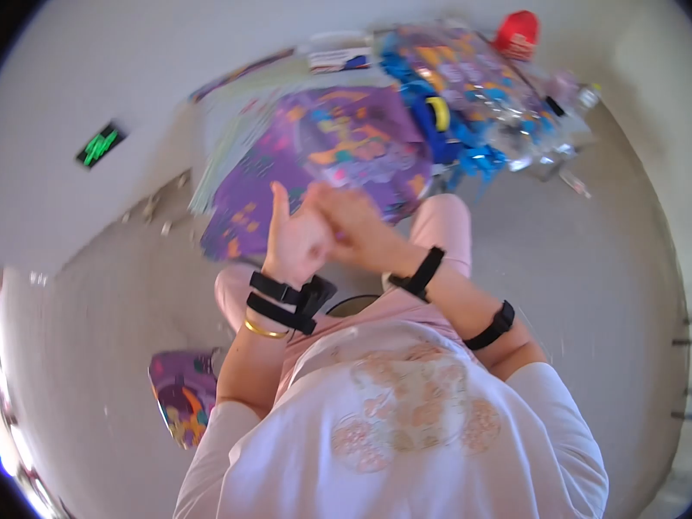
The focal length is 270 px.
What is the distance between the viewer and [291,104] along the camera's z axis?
722 mm

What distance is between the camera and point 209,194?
2.372ft

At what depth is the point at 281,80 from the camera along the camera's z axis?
0.806 meters

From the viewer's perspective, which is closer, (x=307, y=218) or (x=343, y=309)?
(x=307, y=218)

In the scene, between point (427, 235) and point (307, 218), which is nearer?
point (307, 218)

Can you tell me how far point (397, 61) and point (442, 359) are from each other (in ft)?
3.314

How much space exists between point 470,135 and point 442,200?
28.1cm

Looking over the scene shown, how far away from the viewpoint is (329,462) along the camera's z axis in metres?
0.150

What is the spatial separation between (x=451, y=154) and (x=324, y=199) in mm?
501

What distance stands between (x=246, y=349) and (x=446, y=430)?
0.264 meters

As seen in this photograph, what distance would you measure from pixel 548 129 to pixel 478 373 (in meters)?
0.867

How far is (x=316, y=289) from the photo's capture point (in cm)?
36.5

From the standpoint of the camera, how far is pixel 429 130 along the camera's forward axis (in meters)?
0.643

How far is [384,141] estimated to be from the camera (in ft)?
2.306

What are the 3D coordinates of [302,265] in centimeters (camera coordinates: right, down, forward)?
(-5.7, 0.8, 34.6)

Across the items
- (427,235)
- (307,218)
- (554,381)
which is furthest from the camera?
(427,235)

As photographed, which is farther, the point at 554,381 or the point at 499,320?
the point at 499,320

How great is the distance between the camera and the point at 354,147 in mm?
703

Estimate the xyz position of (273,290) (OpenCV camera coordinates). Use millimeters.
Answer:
(-94, 41, 336)

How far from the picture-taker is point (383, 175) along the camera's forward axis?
67.1cm

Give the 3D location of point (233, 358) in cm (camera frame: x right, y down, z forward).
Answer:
(-15.5, 13.3, 32.1)

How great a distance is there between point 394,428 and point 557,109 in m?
1.268

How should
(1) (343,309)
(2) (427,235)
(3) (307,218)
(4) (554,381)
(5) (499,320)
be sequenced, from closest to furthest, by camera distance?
1. (4) (554,381)
2. (5) (499,320)
3. (3) (307,218)
4. (2) (427,235)
5. (1) (343,309)
